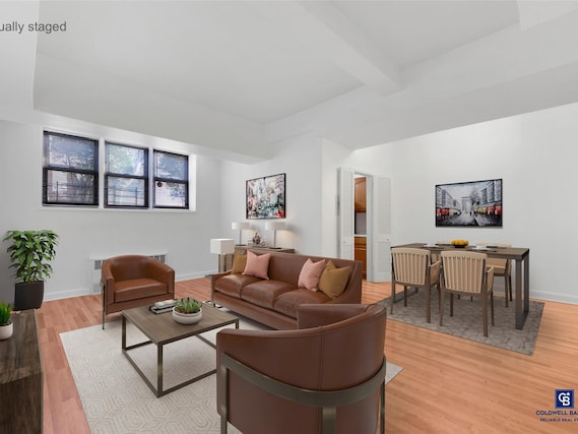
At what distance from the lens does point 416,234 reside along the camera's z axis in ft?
20.1

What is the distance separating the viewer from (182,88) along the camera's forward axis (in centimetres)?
414

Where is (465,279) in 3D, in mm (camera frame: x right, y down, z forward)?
(2137, 751, 3422)

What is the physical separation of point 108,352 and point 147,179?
3.99 m

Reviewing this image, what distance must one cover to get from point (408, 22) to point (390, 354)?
3298mm

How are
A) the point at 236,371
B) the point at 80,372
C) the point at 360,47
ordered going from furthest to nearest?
the point at 360,47, the point at 80,372, the point at 236,371

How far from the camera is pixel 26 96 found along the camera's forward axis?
111 inches

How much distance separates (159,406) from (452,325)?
3.33 m

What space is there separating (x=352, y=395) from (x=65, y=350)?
3070mm

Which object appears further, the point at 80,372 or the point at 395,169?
the point at 395,169

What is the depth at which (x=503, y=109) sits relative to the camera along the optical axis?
140 inches

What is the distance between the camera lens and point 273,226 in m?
5.20

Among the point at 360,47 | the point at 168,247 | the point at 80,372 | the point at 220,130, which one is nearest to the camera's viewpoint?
the point at 80,372

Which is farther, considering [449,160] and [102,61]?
[449,160]

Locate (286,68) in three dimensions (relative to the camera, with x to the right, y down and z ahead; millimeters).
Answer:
(-29, -1921, 3621)

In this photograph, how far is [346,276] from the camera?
10.4 ft

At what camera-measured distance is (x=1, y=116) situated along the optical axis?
3349mm

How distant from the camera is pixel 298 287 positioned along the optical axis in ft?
11.7

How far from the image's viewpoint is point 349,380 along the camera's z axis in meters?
1.27

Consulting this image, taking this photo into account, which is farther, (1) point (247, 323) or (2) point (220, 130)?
(2) point (220, 130)

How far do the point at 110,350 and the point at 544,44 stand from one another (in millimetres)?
5254

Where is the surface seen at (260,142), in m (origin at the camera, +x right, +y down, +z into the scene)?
(-0.59, -1.52, 5.71)

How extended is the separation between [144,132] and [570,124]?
6.50 meters
